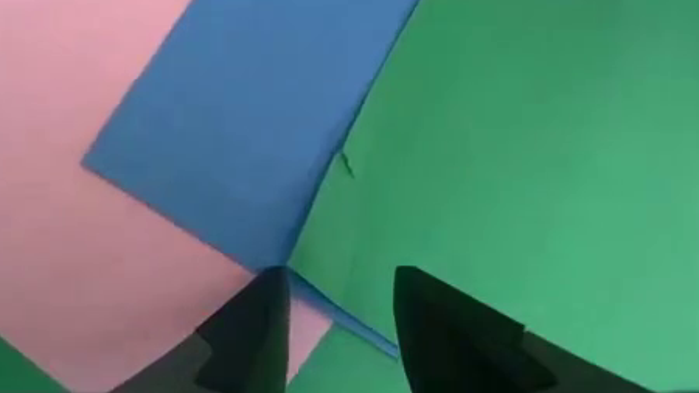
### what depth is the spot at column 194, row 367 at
That's 6.0 cm.

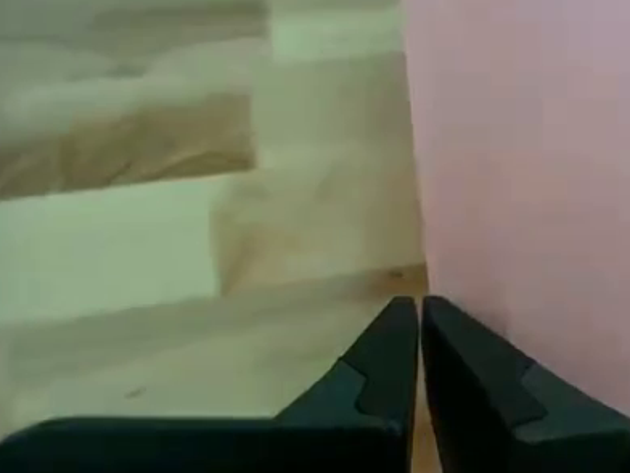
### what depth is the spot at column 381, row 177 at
That's 20.2 cm.

